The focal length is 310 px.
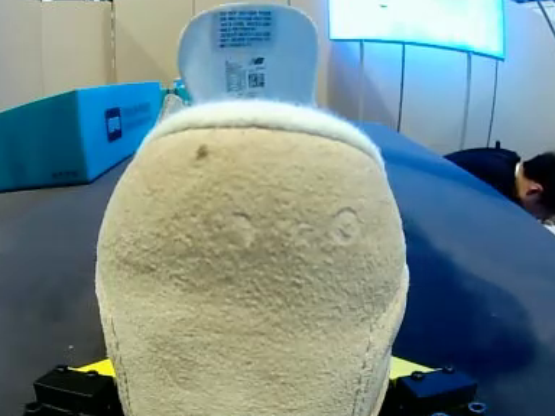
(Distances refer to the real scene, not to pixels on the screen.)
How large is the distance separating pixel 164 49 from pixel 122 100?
219.0cm

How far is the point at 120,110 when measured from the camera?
47.0 cm

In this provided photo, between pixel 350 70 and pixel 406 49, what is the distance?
0.43m

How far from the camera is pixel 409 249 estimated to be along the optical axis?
24.4 cm

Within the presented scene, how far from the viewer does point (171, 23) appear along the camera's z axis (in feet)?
6.91

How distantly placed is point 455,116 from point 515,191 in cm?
117.7

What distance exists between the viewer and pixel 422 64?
1741mm

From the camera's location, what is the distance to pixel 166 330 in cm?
4.7

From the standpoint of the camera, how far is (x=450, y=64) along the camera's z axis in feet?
5.21

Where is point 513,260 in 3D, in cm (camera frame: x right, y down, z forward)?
(22.9, 4.3, 22.7)

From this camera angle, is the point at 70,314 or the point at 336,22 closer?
the point at 70,314

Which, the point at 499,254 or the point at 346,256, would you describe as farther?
the point at 499,254

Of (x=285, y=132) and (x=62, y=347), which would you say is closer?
(x=285, y=132)

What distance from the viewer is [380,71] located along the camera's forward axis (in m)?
1.90

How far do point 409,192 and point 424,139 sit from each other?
1.90 m

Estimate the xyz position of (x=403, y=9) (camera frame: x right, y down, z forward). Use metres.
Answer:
(0.709, -1.111, 1.327)

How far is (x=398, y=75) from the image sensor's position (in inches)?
73.98

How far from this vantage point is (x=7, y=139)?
33.8cm

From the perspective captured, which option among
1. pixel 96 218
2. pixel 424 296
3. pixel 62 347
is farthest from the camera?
pixel 96 218

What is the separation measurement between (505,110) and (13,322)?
8.801 feet

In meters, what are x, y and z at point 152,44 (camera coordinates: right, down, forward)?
(-1.032, -1.437, 2.199)

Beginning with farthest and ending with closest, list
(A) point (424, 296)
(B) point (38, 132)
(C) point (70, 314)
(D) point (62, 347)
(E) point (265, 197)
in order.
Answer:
(B) point (38, 132) → (A) point (424, 296) → (C) point (70, 314) → (D) point (62, 347) → (E) point (265, 197)

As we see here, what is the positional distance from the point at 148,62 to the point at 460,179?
8.552 feet
